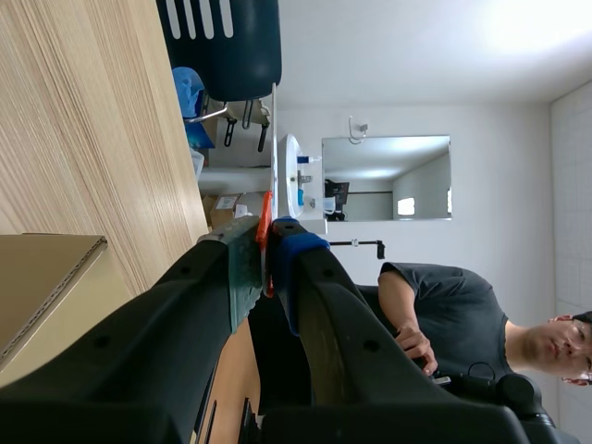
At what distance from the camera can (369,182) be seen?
2997 millimetres

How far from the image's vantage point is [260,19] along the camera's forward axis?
1010 millimetres

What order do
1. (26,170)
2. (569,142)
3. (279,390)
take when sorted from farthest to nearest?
(569,142)
(279,390)
(26,170)

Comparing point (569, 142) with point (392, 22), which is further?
point (569, 142)

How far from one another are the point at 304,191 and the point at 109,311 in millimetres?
2581

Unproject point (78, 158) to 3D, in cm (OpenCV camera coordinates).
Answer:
(-17.8, -4.9, 28.5)

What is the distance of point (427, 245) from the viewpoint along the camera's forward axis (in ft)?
8.941

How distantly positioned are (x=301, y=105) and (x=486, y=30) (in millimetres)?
1322

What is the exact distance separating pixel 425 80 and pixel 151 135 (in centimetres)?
231.5

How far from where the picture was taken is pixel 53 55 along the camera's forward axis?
0.847ft

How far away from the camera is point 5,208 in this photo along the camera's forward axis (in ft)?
0.722

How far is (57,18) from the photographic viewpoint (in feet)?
0.859

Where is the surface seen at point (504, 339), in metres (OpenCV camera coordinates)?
(0.570, 0.335, 1.006)

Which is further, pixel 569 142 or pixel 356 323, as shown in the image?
pixel 569 142

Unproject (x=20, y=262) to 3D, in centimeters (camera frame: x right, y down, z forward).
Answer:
(-10.7, 1.6, 13.6)

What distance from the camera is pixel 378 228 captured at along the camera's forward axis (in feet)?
9.044

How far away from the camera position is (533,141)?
2634mm

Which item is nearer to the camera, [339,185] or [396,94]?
[396,94]

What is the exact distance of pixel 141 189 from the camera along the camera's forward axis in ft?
1.258

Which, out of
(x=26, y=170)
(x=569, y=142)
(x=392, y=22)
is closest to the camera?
(x=26, y=170)

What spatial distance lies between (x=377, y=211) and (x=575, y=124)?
58.04 inches

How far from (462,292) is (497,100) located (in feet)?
7.033

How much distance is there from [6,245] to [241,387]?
2.452 ft
